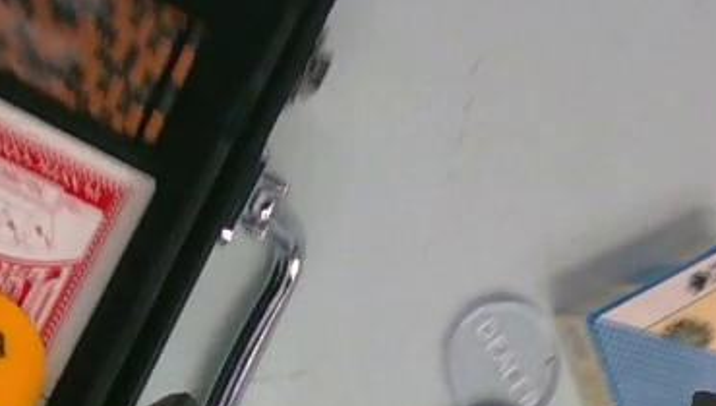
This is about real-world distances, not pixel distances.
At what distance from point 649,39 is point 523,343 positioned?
0.481 ft

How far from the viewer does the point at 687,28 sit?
374mm

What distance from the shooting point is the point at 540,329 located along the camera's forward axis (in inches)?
13.09

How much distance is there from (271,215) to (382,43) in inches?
3.46

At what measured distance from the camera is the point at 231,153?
258 mm

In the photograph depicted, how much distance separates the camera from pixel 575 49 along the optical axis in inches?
13.81

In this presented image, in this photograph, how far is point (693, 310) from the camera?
335 mm

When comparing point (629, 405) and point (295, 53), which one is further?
point (629, 405)

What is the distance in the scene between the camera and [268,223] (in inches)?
10.64

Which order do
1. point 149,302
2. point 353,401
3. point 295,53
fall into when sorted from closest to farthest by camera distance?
point 149,302, point 295,53, point 353,401

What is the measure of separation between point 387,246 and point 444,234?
0.078 ft

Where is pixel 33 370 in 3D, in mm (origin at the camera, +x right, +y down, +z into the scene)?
(-91, 48, 241)

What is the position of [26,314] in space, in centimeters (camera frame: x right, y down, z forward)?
(-9.2, 3.2, 24.1)

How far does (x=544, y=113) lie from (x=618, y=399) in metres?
0.121

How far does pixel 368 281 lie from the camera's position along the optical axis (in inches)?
12.20

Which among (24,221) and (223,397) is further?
(223,397)

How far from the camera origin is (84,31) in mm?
238

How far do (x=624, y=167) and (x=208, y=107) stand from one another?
0.609 ft

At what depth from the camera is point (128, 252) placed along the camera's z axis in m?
0.256

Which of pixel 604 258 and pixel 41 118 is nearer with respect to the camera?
pixel 41 118

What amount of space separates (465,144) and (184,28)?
0.120m

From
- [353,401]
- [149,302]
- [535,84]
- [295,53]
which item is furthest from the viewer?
[535,84]

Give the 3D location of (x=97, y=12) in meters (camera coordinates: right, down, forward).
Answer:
(-0.068, -0.050, 0.239)
